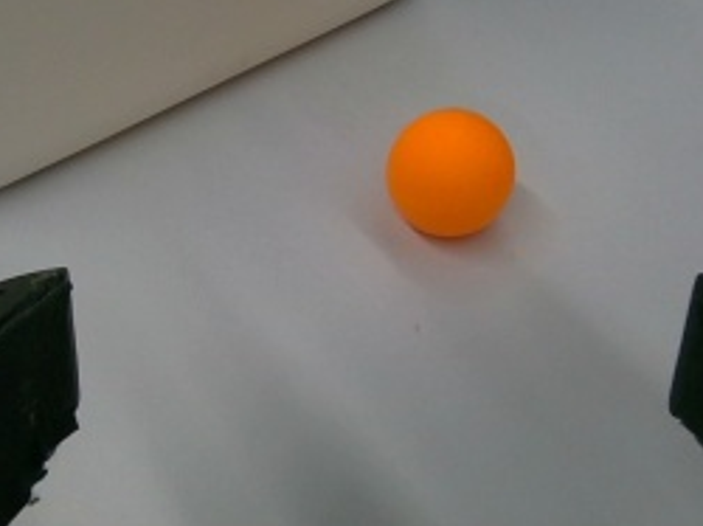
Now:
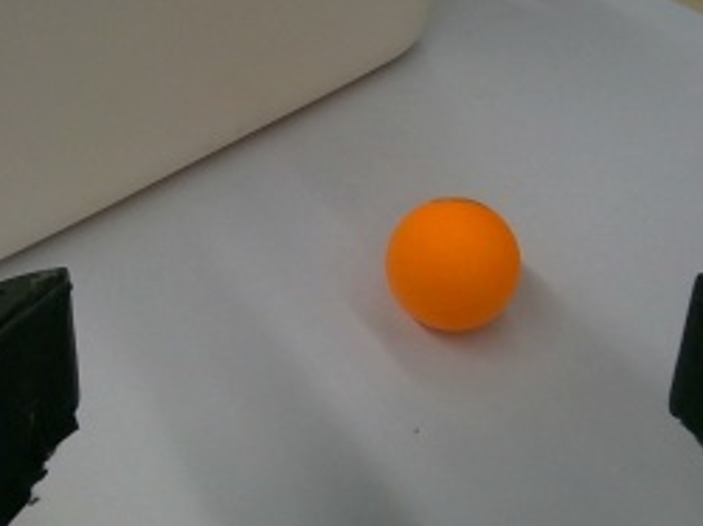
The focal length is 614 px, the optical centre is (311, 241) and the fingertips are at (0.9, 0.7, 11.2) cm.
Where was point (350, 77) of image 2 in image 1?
[348, 15]
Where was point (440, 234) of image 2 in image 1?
[439, 142]
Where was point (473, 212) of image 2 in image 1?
[472, 122]
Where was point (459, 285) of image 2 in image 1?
[457, 187]
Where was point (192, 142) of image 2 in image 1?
[197, 71]
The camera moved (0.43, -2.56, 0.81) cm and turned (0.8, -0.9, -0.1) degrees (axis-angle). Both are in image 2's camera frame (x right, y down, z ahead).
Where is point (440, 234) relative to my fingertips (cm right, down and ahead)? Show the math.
Match in image 1: (439, 142)
Lens distortion: small
With the camera's turn undone = (439, 142) rotated by (-0.8, 0.9, 0.1) degrees = (449, 151)
Shift in y = 151 − 234 = -83 px
Pixels from centre = 151 − 241 = -90 px
Depth = (focal length × move down − pixels from centre × move ahead) / shift = (614 × (-2.56) − (-90) × 0.81) / (-83) = (-1571.84 − (-72.9)) / (-83) = -1498.94 / (-83) = 18.1 cm
Right of the camera = (x − centre x) × depth / focal length = (440 − 311) × 18.1 / 614 = 3.8 cm
Down from the camera = (y − centre y) × depth / focal length = (234 − 241) × 18.1 / 614 = -0.2 cm
From the fingertips = (right, down, depth) − fingertips = (3.8, -0.2, 18.1) − (0.9, 0.7, 11.2) = (2.9, -0.9, 6.9) cm
Between the fingers? no
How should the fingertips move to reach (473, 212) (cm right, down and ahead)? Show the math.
Match in image 1: (472, 122)
Lens distortion: small
With the camera's turn undone = (472, 122) rotated by (-0.8, 0.9, 0.1) degrees = (482, 131)
Shift in y = 131 − 212 = -81 px
Pixels from centre = 131 − 241 = -110 px
Depth = (focal length × move down − pixels from centre × move ahead) / shift = (614 × (-2.56) − (-110) × 0.81) / (-81) = (-1571.84 − (-89.1)) / (-81) = -1482.74 / (-81) = 18.3 cm
Right of the camera = (x − centre x) × depth / focal length = (473 − 311) × 18.3 / 614 = 4.8 cm
Down from the camera = (y − centre y) × depth / focal length = (212 − 241) × 18.3 / 614 = -0.9 cm
From the fingertips = (right, down, depth) − fingertips = (4.8, -0.9, 18.3) − (0.9, 0.7, 11.2) = (3.9, -1.6, 7.1) cm
Between the fingers? no
